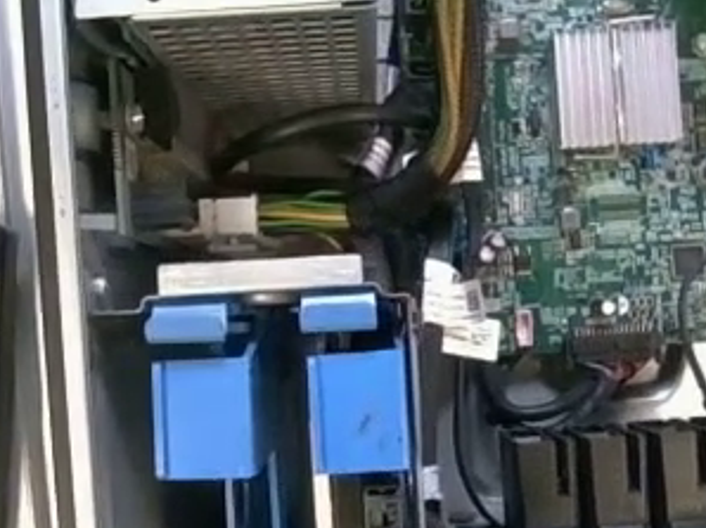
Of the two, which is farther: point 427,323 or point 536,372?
point 536,372

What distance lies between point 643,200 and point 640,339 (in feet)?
0.168

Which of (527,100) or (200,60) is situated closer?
(200,60)

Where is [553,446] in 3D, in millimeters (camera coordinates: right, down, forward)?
(57, 52, 263)

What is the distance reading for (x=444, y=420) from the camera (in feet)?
1.113

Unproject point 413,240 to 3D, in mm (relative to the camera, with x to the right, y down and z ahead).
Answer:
(19, -7, 293)

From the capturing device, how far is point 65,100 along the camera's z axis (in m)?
0.191

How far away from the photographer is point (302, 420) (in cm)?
25.7

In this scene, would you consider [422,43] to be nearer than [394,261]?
No

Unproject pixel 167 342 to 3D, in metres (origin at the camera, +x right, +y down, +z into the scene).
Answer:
(-0.039, 0.017, 0.199)

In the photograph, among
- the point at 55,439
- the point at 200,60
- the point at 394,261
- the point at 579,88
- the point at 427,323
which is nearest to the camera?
the point at 55,439

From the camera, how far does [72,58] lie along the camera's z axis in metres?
0.198

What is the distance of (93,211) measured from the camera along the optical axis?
20.6cm

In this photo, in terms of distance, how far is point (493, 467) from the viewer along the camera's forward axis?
33.8cm

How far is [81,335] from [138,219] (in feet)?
0.128

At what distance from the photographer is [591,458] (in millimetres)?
262

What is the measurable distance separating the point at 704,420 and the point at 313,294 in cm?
14.6

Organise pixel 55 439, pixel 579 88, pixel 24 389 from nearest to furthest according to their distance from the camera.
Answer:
1. pixel 55 439
2. pixel 579 88
3. pixel 24 389

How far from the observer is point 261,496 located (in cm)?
23.7

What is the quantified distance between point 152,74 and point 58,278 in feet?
0.213

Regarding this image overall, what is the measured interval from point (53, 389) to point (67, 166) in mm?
45

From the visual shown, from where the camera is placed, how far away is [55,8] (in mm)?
193
